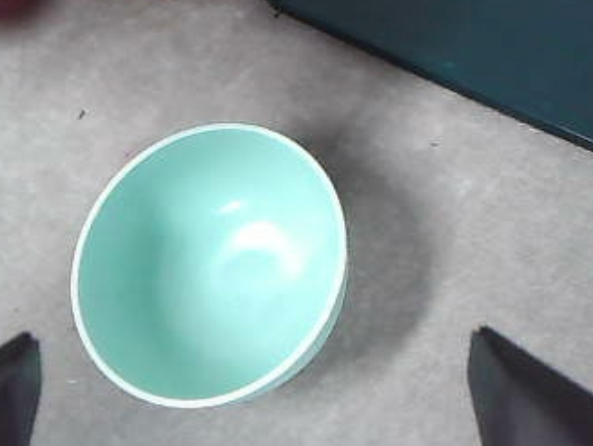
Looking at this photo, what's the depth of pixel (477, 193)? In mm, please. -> Approximately 365 mm.
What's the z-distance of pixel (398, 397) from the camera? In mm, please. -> About 343 mm from the camera.
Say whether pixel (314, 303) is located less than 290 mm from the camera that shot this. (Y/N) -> N
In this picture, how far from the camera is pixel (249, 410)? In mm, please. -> About 361 mm.
